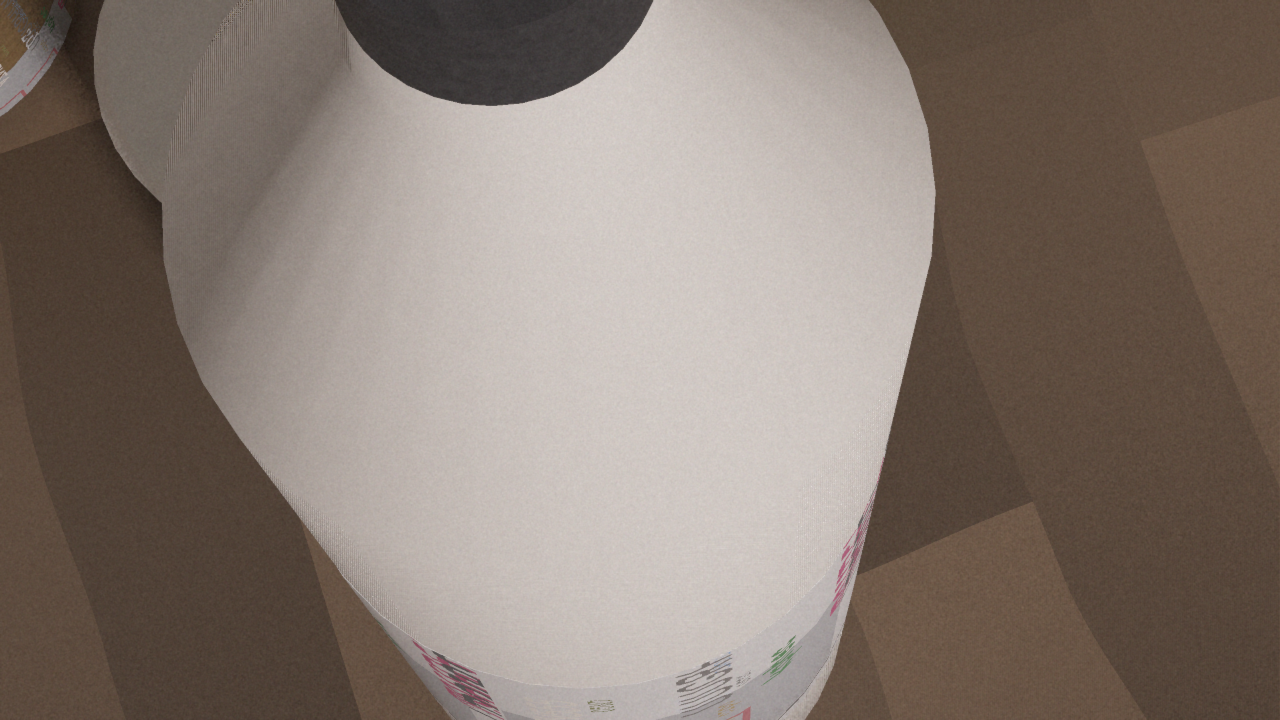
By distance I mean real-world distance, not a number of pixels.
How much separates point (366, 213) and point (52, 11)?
1.020 ft

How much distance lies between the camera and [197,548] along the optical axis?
50.9 cm

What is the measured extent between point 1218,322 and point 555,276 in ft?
1.007

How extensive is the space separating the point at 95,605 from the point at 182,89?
0.112 m

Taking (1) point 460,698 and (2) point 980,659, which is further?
(2) point 980,659

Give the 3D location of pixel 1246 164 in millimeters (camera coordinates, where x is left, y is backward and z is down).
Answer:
(-129, -525, -42)

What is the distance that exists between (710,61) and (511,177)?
23mm

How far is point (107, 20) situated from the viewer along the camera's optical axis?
51.6cm

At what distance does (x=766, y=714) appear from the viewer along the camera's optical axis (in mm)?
427

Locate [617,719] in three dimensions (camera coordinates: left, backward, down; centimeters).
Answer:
(0.3, -37.2, 5.4)

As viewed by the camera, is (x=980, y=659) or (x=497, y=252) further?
(x=980, y=659)

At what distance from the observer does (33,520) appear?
1.679ft

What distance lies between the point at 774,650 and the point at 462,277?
0.473 feet

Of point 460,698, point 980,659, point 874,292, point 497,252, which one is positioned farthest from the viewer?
point 980,659

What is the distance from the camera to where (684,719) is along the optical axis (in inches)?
15.15

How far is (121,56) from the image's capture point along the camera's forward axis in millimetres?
518

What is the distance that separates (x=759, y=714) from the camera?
1.381ft

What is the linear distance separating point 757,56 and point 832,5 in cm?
3.0

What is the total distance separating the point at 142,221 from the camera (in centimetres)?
53.0

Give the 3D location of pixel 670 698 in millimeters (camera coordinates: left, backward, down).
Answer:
(-4, -362, 50)

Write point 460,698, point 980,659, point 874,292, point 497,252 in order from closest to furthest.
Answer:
point 497,252 < point 874,292 < point 460,698 < point 980,659

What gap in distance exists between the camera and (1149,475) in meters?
0.506

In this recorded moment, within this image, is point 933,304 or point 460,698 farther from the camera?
point 933,304
